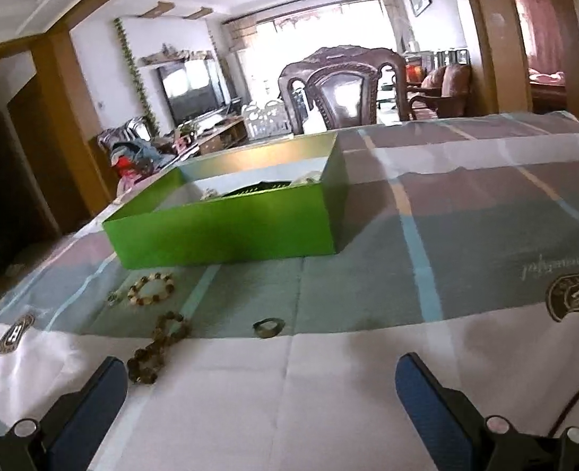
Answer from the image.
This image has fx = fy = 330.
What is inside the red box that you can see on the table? The box on the table is green, not red, and it has some small items inside that are hard to make out.
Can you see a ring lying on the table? Yes, there is a small ring-like object lying on the cloth.
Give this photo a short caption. Small trinkets on a striped tablecloth
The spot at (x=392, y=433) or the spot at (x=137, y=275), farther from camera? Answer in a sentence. The spot at (x=137, y=275) is the more distant one.
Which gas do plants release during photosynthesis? Oxygen
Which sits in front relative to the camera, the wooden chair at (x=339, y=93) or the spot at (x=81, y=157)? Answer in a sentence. The wooden chair at (x=339, y=93) is nearer.
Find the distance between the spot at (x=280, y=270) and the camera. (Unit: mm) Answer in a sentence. I'd estimate 308 millimeters.
